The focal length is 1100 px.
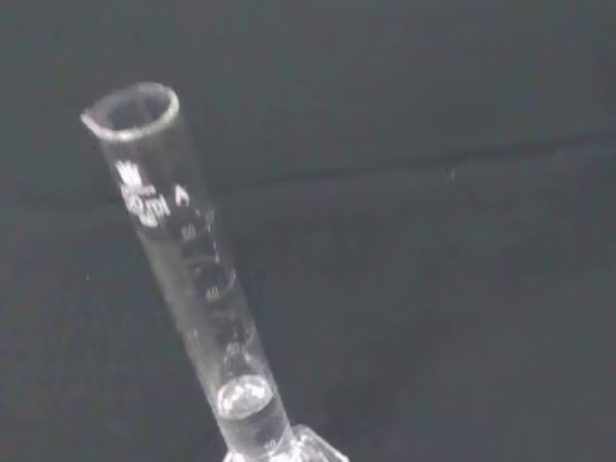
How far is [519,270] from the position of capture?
534mm

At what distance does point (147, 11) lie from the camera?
2.655ft

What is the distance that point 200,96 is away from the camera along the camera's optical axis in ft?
2.34

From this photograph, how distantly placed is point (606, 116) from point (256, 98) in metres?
0.22

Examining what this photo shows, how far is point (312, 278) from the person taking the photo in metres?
0.56

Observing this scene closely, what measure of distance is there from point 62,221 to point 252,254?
123mm

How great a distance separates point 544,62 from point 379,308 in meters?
0.22

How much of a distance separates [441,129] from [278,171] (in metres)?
0.10

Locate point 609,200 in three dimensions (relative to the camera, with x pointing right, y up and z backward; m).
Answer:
(0.155, 0.016, -0.560)

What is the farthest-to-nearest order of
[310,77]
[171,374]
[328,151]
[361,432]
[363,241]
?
1. [310,77]
2. [328,151]
3. [363,241]
4. [171,374]
5. [361,432]

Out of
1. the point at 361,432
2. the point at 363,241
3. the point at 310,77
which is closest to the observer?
the point at 361,432

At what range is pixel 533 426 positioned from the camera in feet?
1.51

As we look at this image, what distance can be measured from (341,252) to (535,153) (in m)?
0.12

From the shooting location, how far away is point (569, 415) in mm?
462

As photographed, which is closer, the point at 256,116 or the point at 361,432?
the point at 361,432

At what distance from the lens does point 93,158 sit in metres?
0.68

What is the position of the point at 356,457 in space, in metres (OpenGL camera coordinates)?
(0.020, -0.097, -0.468)

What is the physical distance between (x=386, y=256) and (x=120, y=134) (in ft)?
0.83

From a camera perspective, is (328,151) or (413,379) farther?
(328,151)

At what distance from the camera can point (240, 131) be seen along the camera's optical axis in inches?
26.51

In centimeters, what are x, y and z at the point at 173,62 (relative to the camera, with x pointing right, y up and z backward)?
(-8.9, 11.2, -75.0)

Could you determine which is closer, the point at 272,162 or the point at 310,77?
the point at 272,162

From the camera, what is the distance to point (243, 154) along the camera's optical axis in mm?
655
